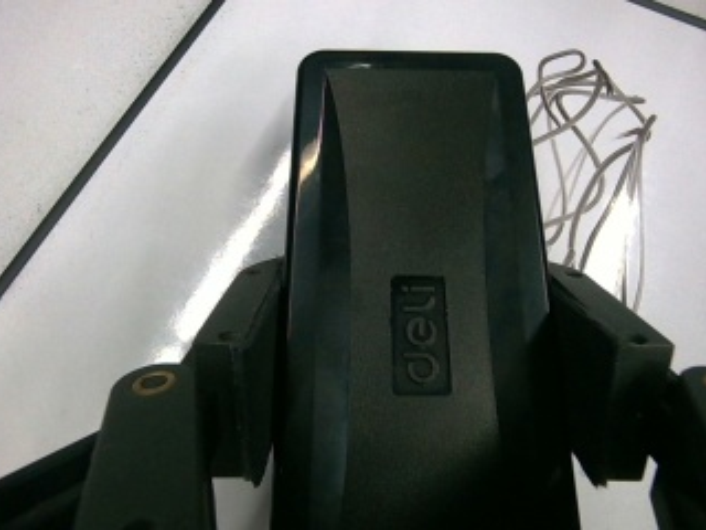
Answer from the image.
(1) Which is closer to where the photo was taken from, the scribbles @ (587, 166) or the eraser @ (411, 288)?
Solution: the eraser
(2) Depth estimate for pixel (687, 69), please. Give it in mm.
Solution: roughly 141 mm
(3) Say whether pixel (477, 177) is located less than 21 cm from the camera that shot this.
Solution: yes
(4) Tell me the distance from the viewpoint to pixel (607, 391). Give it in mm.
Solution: roughly 64 mm
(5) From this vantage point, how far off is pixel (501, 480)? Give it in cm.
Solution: roughly 7.1 cm
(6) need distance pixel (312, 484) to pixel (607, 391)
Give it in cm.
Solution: roughly 4.4 cm
